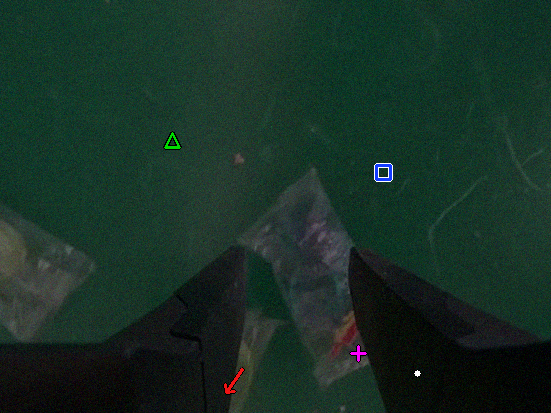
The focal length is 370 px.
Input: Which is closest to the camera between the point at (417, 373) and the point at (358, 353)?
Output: the point at (417, 373)
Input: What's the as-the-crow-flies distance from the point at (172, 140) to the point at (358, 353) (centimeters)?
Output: 11.1 centimetres
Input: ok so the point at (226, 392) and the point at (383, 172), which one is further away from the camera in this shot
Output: the point at (383, 172)
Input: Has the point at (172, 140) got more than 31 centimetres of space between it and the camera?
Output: no
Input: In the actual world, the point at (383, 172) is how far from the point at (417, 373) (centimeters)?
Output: 9.4 centimetres
